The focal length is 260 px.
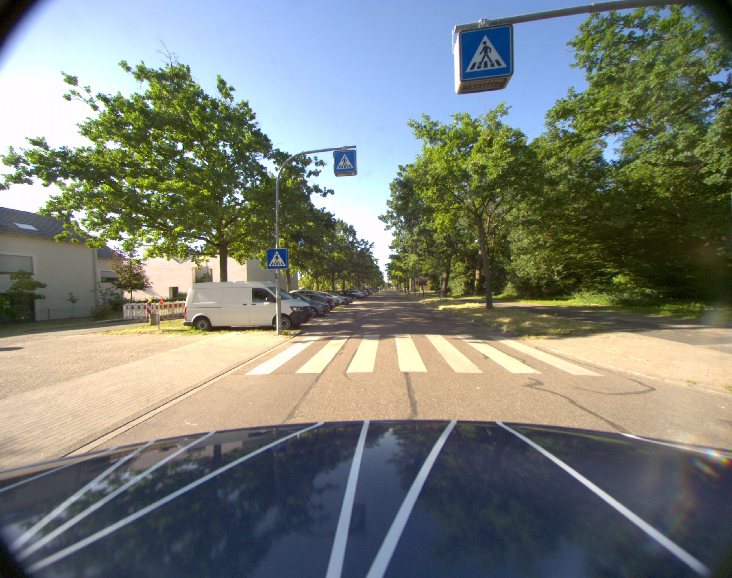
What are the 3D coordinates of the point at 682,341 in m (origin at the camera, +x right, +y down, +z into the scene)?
(8.31, 1.31, 6.78)

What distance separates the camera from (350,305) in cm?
2746

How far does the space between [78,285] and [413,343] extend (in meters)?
31.5

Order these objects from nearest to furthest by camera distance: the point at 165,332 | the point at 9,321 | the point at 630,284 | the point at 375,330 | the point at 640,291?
the point at 375,330 → the point at 165,332 → the point at 640,291 → the point at 630,284 → the point at 9,321

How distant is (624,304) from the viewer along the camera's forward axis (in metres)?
14.5

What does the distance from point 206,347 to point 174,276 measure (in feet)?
153

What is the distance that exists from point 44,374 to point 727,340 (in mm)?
16764

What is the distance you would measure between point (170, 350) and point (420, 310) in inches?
605

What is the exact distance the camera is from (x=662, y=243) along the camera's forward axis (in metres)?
13.3

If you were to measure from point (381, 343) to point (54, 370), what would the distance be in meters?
8.13

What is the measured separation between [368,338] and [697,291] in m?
16.3

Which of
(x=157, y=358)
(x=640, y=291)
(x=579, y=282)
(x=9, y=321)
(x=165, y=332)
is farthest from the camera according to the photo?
(x=579, y=282)

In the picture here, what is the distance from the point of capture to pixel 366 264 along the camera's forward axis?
6239 centimetres

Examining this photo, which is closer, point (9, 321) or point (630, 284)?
point (630, 284)

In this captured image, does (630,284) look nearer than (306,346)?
No

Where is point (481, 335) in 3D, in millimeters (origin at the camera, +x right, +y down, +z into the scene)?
(4064, 1562, 9203)

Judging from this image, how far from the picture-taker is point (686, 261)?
12265 millimetres

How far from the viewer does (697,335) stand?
7.39m

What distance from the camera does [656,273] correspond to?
41.7 feet

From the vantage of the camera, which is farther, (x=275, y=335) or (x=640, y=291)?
(x=640, y=291)

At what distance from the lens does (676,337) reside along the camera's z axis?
7.21 metres

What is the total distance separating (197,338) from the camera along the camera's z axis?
9.71 metres

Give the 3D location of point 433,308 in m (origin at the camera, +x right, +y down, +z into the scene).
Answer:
(5.43, 1.38, 21.10)
